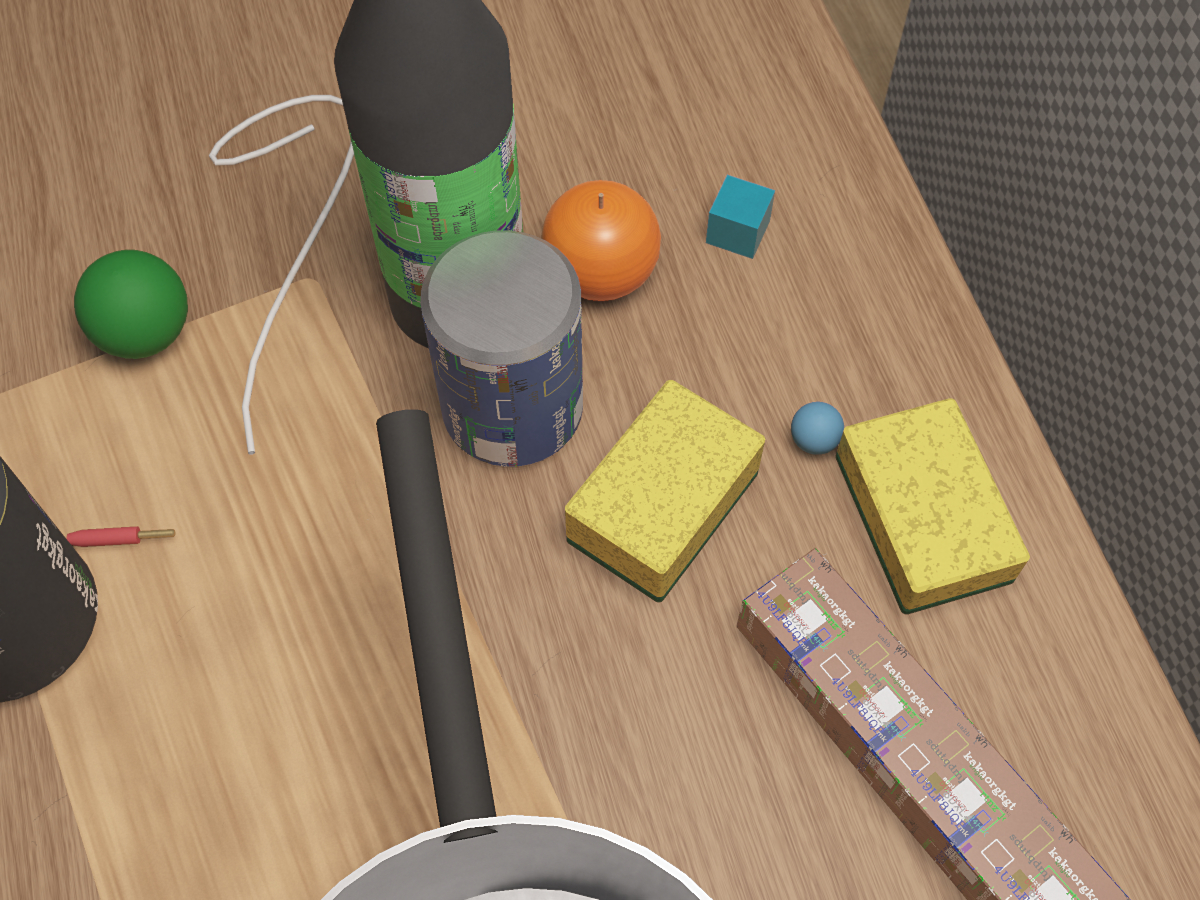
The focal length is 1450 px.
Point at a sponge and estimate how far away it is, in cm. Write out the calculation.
Location: (663, 490)
Endpoints: (604, 566), (722, 410)
Size in pixels = sqrt((722 - 604)^2 + (566 - 410)^2) = 196 px
Physical size ≈ 9.6 cm
Distance = focal length * physical size / size in pixels = 1450 * 9.6 / 196 = 71.0 cm
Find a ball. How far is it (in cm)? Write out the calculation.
Location: (817, 428)
Endpoints: (791, 428), (843, 428)
Size in pixels = 843 - 791 = 52 px
Physical size ≈ 2.6 cm
Distance = focal length * physical size / size in pixels = 1450 * 2.6 / 52 = 72.5 cm
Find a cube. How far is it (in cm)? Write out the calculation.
Location: (739, 216)
Endpoints: (728, 250), (750, 183)
Size in pixels = sqrt((750 - 728)^2 + (250 - 183)^2) = 71 px
Physical size ≈ 3.8 cm
Distance = focal length * physical size / size in pixels = 1450 * 3.8 / 71 = 77.6 cm
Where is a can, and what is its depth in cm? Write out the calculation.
Location: (505, 346)
Endpoints: (429, 351), (581, 345)
Size in pixels = sqrt((581 - 429)^2 + (351 - 345)^2) = 152 px
Physical size ≈ 7.0 cm
Distance = focal length * physical size / size in pixels = 1450 * 7.0 / 152 = 66.8 cm
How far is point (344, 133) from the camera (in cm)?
84.6
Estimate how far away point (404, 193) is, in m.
0.657
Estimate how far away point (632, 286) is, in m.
0.765
